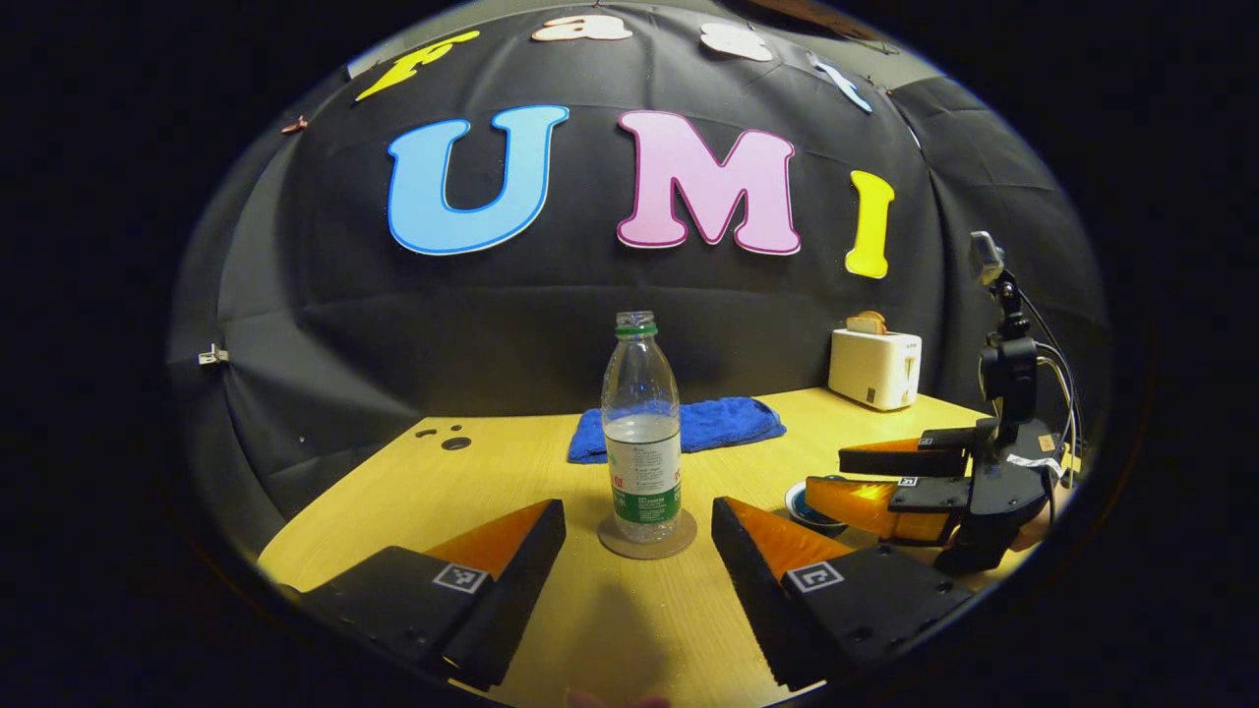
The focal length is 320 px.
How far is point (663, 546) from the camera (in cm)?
22.2
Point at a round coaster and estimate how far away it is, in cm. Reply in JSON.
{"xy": [644, 552], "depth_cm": 21.7}
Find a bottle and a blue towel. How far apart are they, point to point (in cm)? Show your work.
Bottle: pixel (640, 386), depth: about 20.6 cm
Blue towel: pixel (728, 421), depth: about 46.8 cm
Gap across the image: about 16.2 cm
Depth gap = 46.8 - 20.6 = 26.2 cm
Straight-line distance = sqrt(gap across the image^2 + depth gap^2) = sqrt(16.2^2 + 26.2^2) = 30.8 cm
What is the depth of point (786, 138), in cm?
42.2
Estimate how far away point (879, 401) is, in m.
0.477
